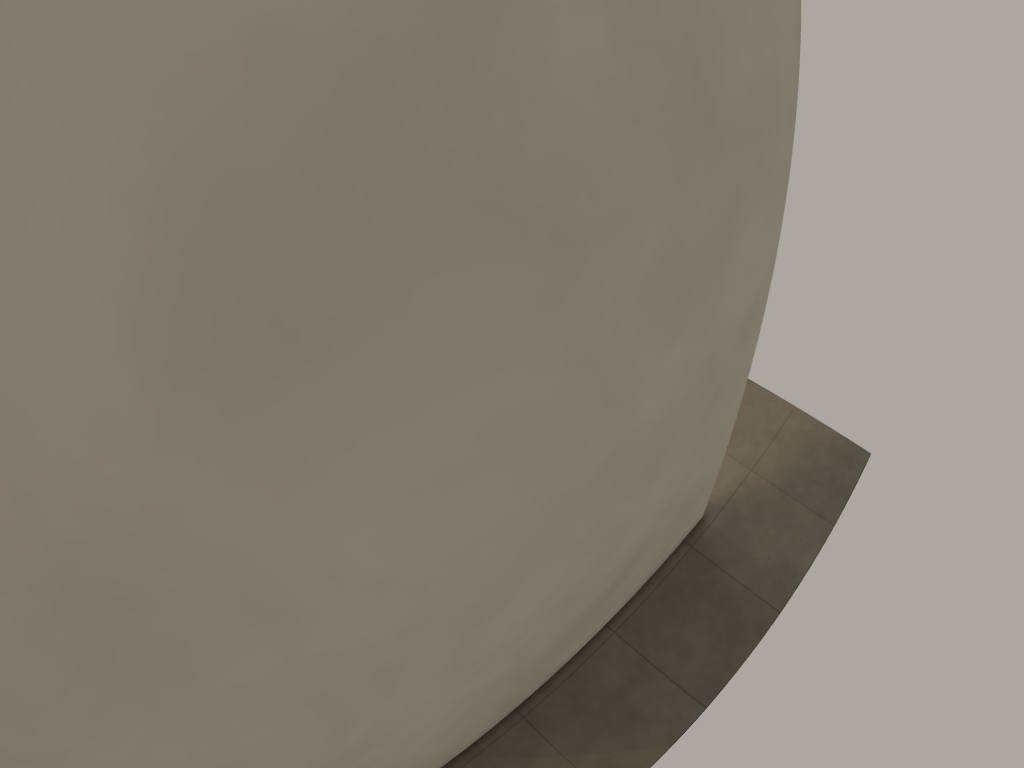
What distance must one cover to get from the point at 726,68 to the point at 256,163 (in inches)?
22.96

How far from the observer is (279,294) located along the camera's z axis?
0.288 m

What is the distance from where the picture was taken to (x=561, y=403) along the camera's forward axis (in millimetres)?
602

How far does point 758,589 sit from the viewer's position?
5.503 feet

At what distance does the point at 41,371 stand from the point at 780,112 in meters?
1.012

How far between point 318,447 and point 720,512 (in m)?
1.994

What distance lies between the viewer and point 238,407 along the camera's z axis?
0.995 ft

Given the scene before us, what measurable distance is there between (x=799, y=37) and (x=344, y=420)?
95.3 cm

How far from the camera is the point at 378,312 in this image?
0.351 meters

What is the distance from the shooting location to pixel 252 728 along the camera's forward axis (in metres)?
0.494

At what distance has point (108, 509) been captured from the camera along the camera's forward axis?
0.252 meters

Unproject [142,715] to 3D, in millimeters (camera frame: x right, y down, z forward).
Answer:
(-434, 389, 339)

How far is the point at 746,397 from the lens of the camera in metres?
2.328

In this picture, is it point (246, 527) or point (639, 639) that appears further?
point (639, 639)

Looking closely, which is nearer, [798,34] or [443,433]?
[443,433]

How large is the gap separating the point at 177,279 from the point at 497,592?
2.358ft

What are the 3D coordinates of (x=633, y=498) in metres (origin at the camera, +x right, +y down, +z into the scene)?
(0.275, 0.260, 1.034)

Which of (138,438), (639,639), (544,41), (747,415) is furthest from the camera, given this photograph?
(747,415)

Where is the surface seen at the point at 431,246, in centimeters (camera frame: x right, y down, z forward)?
(-6.2, -10.6, 35.4)

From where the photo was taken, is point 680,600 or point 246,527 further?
point 680,600

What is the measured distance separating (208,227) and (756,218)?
2.843 feet

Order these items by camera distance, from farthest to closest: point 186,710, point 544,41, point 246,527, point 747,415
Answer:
point 747,415, point 186,710, point 246,527, point 544,41

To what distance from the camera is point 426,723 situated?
3.149 feet
